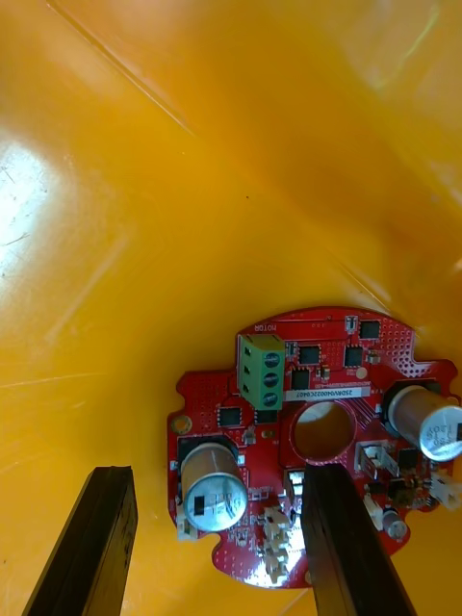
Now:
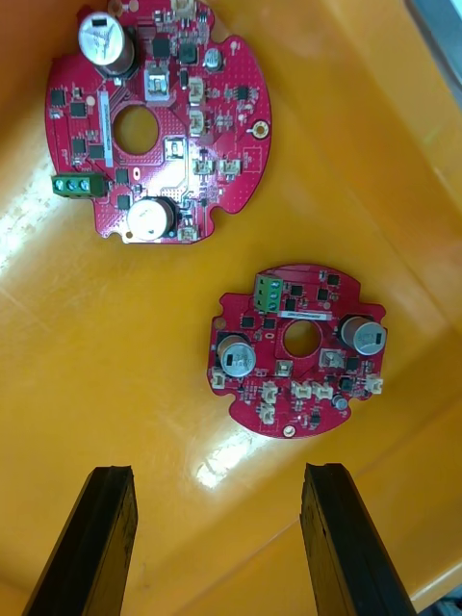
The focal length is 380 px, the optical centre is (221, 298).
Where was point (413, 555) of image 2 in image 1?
out of view
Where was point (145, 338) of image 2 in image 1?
out of view
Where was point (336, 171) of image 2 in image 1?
[127, 76]
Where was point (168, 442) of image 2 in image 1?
out of view
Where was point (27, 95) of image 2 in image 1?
out of view
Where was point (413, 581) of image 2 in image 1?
out of view
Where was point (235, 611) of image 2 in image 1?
out of view
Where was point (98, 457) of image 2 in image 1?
out of view
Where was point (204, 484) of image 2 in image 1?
out of view
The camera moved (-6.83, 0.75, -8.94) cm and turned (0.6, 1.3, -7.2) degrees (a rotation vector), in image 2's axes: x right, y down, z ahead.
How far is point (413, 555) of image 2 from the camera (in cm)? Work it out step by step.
Match in image 1: out of view, so can't triangulate
Depth ≈ 19.0 cm
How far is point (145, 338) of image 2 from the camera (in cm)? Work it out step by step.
Match in image 1: out of view, so can't triangulate
Depth ≈ 18.7 cm
